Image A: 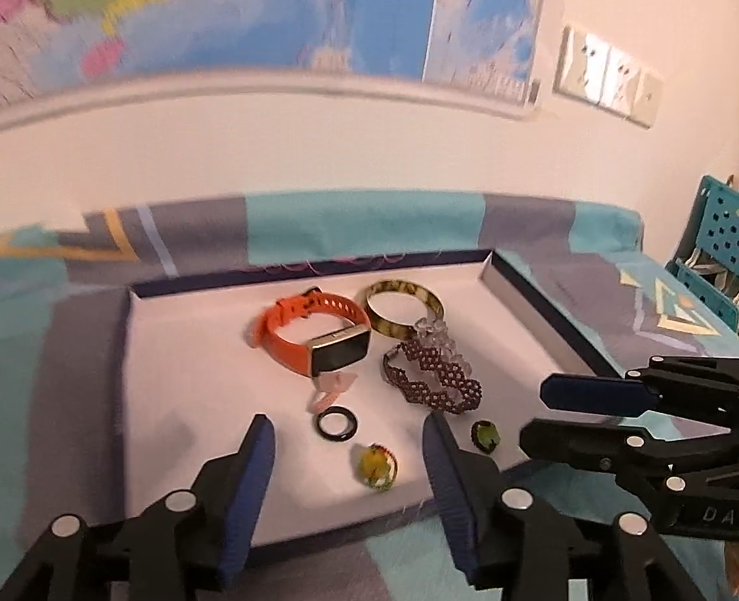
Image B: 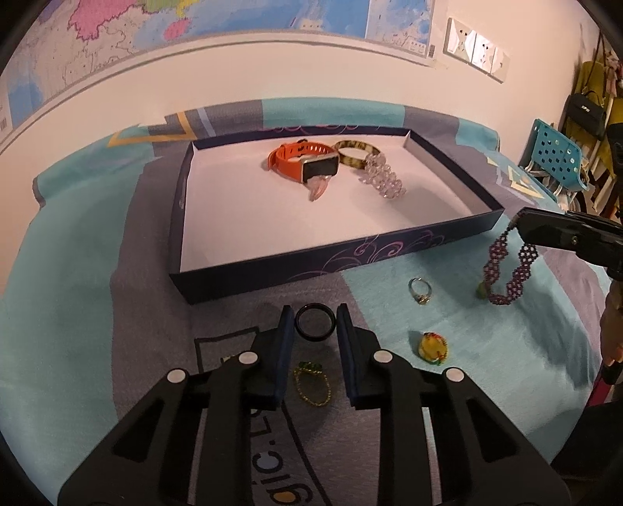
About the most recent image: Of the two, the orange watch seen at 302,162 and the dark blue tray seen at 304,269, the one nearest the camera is the dark blue tray.
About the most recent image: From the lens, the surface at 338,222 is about 19.3 cm away.
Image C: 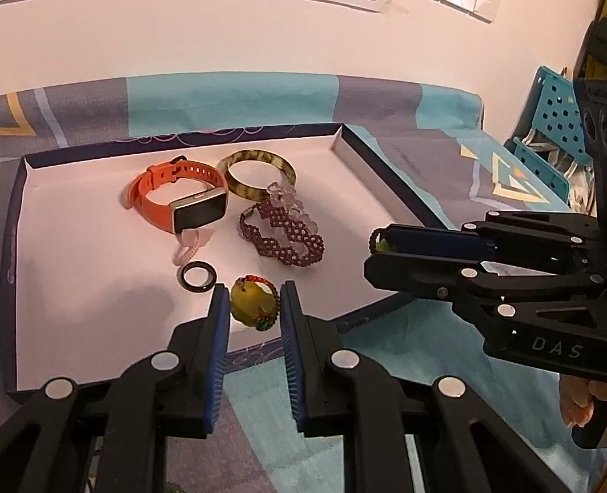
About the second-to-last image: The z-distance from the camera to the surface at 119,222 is 17.5 cm.
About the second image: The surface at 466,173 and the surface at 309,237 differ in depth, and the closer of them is the surface at 309,237.
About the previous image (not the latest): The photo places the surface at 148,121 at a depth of 24.6 cm.
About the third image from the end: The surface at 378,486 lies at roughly 18.3 cm from the camera.
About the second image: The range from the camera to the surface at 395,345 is 13.0 cm.
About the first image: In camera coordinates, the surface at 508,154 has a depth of 42.5 cm.
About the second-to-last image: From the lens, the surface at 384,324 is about 14.0 cm away.
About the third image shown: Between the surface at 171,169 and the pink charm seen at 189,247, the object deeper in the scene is the surface at 171,169.
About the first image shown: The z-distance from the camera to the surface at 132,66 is 23.4 cm.
